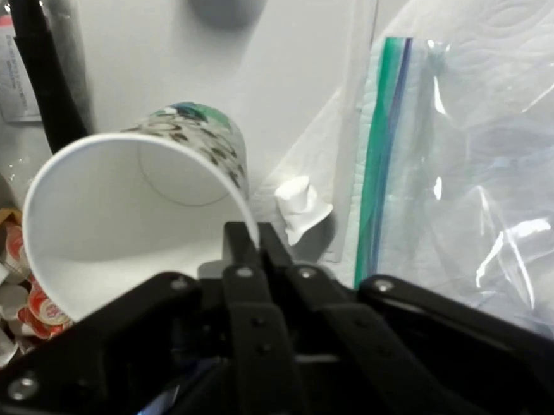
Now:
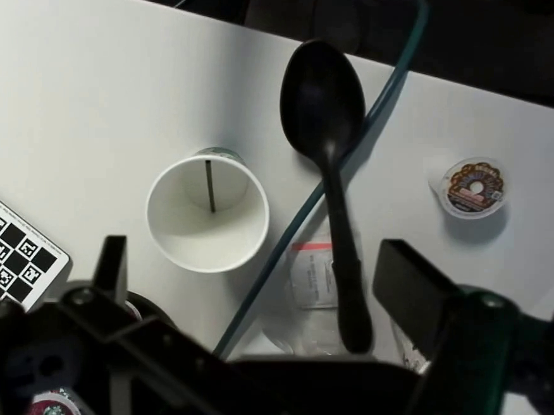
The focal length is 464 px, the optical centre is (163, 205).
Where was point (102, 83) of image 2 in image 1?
out of view
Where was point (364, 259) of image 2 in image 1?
[85, 50]
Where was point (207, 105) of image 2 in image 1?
out of view
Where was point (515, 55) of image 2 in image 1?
out of view
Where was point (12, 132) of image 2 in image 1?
out of view
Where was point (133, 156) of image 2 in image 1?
out of view
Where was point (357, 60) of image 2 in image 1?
out of view
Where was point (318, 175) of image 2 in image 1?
out of view
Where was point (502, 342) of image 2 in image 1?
on the gripper
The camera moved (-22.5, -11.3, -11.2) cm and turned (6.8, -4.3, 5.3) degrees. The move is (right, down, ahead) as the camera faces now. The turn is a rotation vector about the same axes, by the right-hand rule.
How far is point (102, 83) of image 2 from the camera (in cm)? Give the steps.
Same point in image 1: out of view, so can't triangulate
Depth ≈ 42.6 cm
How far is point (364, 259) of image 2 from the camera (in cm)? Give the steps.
Same point in image 1: (85, 50)
Lens distortion: small
Without the rotation = (85, 50) rotated by (-6.8, 4.3, -5.3) degrees = (111, 116)
Parallax in x = 111 - 364 = -253 px
Pixels from centre = 111 - 163 = -52 px
Depth = (focal length * move right - pixels from centre * move ahead) / parallax = (464 * (-22.5) - (-52) * (-11.2)) / (-253) = (-10440 - 582.4) / (-253) = -11022.4 / (-253) = 43.6 cm
